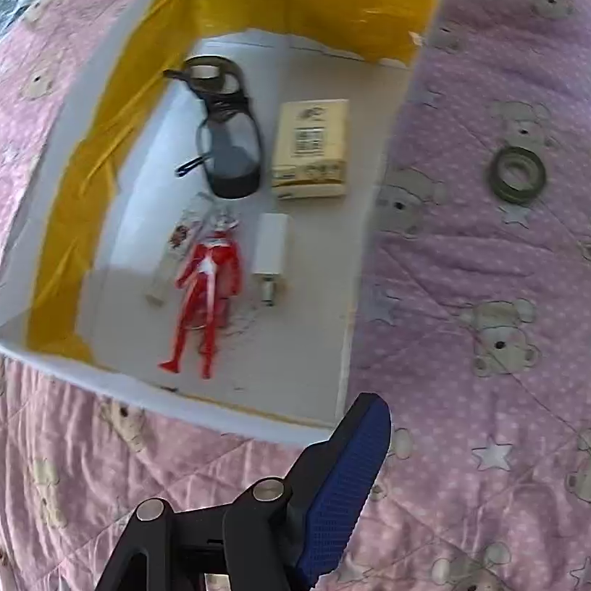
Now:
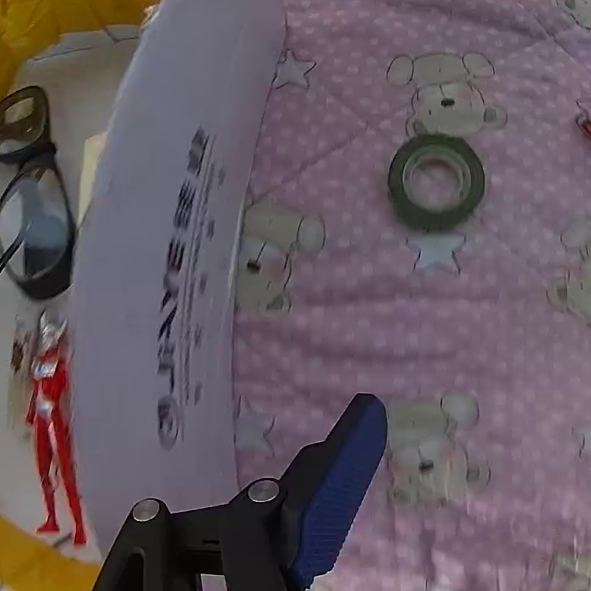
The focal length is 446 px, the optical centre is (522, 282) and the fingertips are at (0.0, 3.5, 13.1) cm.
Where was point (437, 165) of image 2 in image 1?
[516, 166]
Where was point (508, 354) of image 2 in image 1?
[555, 281]
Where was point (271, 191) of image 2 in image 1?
[414, 165]
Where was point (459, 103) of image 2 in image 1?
[530, 133]
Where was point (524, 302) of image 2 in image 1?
[566, 252]
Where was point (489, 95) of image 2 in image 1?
[548, 131]
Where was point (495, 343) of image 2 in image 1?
[548, 273]
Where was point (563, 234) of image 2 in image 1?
out of view
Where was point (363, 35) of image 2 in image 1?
[472, 83]
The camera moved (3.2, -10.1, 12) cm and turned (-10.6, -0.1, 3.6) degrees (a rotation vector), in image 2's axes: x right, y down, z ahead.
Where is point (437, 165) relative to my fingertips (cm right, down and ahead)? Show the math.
Match in image 1: (516, 166)
Lens distortion: small
Without the rotation = (516, 166) rotated by (10.6, 0.1, -3.6) degrees = (506, 73)
Disparity in y = 73 - 165 = -92 px
Pixels from centre = 73 - 282 = -209 px
Depth = (focal length * move down - pixels from centre * move ahead) / disparity = (446 * (-10.1) - (-209) * 12) / (-92) = (-4504.6 - (-2508)) / (-92) = -1996.6 / (-92) = 21.7 cm
Right of the camera ~ -4.3 cm
Down from the camera ~ -5.8 cm
From the fingertips = (right, down, depth) - fingertips = (-4.3, -5.8, 21.7) - (0.0, 3.5, 13.1) = (-4.3, -9.3, 8.6) cm
If I closed now, would that point be between the fingertips? no
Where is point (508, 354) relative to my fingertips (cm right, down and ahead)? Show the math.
Match in image 1: (555, 281)
Lens distortion: small
Without the rotation = (555, 281) rotated by (10.6, 0.1, -3.6) degrees = (554, 195)
Disparity in y = 195 - 354 = -159 px
Pixels from centre = 195 - 282 = -87 px
Depth = (focal length * move down - pixels from centre * move ahead) / disparity = (446 * (-10.1) - (-87) * 12) / (-159) = (-4504.6 - (-1044)) / (-159) = -3460.6 / (-159) = 21.8 cm
Right of the camera = (x - centre x) * depth / focal length = (508 - 522) * 21.8 / 446 = -0.7 cm
Down from the camera = (y - centre y) * depth / focal length = (354 - 282) * 21.8 / 446 = 3.5 cm
From the fingertips = (right, down, depth) - fingertips = (-0.7, 3.5, 21.8) - (0.0, 3.5, 13.1) = (-0.7, 0.0, 8.7) cm
If I closed now, would that point be between the fingertips? no
